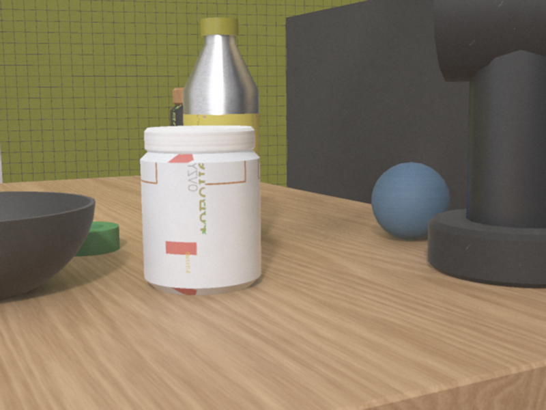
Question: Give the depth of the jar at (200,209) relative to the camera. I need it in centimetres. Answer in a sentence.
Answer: The jar at (200,209) is at a depth of 46 cm.

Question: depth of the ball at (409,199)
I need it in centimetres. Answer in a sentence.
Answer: The scene depth at the ball at (409,199) is 61 cm.

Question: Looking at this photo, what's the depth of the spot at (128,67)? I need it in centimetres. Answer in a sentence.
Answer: The spot at (128,67) lies at roughly 277 cm from the camera.

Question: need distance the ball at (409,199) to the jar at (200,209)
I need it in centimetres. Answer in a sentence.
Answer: The jar at (200,209) lies at a distance from the ball at (409,199) of about 22 cm.

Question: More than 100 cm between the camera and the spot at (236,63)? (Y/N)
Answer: N

